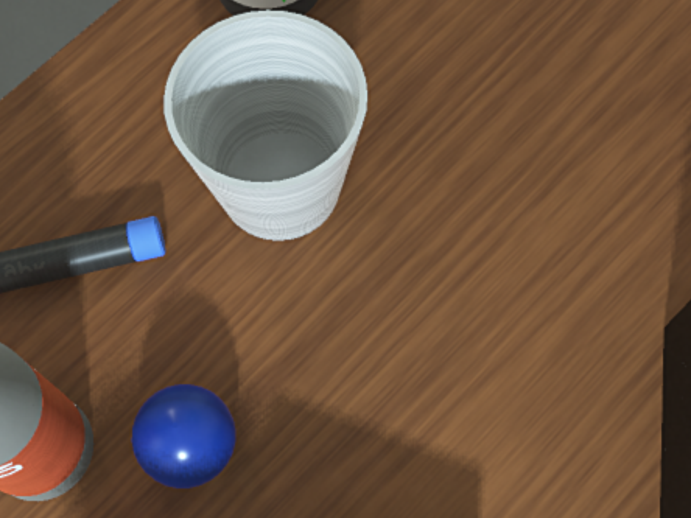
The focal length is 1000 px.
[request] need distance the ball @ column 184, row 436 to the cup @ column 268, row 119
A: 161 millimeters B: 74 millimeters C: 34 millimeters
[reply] A: 161 millimeters
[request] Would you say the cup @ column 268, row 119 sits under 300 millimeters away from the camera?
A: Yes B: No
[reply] B: No
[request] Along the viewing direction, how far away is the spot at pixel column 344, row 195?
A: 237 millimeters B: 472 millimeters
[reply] B: 472 millimeters
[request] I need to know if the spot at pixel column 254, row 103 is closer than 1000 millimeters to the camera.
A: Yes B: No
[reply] A: Yes
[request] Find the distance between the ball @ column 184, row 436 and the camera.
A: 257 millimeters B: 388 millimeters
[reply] B: 388 millimeters
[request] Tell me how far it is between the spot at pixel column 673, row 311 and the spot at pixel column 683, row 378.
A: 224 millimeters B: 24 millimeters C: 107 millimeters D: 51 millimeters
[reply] D: 51 millimeters
